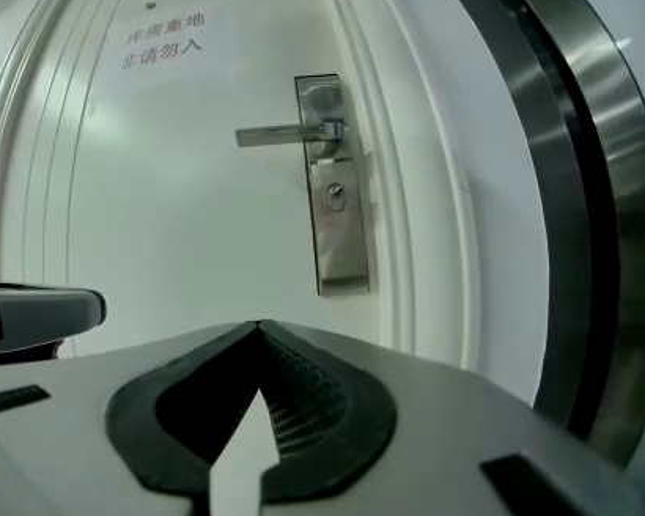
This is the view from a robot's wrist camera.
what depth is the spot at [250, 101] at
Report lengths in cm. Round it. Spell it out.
Thirty-one centimetres

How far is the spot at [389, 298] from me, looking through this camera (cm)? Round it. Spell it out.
Thirty-three centimetres

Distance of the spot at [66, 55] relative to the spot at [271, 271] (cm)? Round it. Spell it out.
Seventy-four centimetres

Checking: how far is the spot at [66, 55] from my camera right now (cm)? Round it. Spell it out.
Twenty-two centimetres

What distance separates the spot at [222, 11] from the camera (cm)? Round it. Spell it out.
Twenty-eight centimetres

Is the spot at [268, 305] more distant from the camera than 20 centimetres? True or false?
True

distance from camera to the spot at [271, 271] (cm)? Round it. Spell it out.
Thirty-two centimetres

